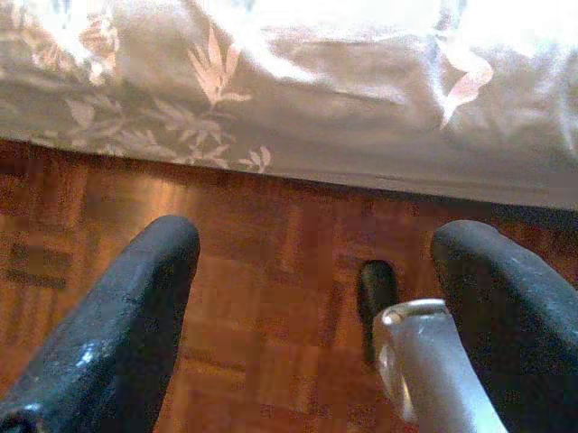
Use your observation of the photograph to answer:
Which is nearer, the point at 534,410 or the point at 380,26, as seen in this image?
the point at 534,410

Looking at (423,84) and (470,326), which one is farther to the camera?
(423,84)

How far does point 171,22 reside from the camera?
25.8 centimetres

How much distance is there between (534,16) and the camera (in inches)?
9.16

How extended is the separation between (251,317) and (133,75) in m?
0.508

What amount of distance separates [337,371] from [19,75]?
0.642m

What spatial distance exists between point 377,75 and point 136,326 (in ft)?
0.805

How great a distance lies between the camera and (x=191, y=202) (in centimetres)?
68.9

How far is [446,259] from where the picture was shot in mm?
96

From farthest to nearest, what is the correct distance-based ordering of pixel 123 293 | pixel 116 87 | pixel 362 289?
pixel 362 289
pixel 116 87
pixel 123 293

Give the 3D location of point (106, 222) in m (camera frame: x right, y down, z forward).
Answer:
(-0.352, 0.012, 0.698)

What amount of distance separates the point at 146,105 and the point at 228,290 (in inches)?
17.20

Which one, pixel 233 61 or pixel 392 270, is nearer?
pixel 233 61

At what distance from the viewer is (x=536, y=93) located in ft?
0.805

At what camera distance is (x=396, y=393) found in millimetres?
312

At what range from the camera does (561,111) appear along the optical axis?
25.0cm

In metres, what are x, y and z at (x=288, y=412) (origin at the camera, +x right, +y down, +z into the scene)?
(0.003, 0.374, 0.680)

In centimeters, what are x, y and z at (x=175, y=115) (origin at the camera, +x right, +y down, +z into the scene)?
(-10.5, -9.5, 34.0)

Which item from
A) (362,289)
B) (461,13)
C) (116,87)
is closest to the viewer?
(461,13)

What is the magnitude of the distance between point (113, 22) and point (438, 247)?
283mm

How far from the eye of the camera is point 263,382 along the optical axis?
684 mm

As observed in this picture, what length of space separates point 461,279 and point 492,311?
0.014 metres

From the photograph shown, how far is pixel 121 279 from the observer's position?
6.7cm
